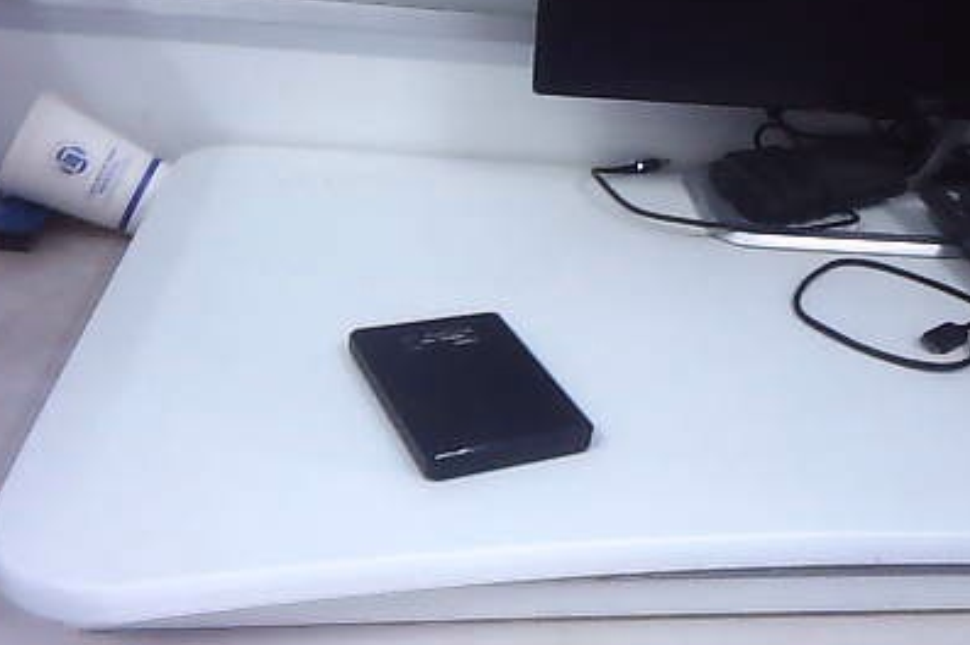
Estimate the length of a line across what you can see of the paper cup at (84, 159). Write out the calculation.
Actual size ≈ 6.6 cm
Edges: (65, 213), (99, 121)
Size in the image = sqrt((99 - 65)^2 + (213 - 121)^2) = 98 px
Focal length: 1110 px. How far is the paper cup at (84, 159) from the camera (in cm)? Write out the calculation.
Depth = focal length * actual size / size in the image = 1110 * 6.6 / 98 = 74.8 cm
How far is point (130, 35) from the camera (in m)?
0.771
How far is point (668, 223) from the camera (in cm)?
76.6
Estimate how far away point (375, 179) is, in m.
0.775
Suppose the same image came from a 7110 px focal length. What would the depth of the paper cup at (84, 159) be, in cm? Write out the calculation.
Depth = focal length * actual size / size in the image = 7110 * 6.6 / 98 = 478.8 cm
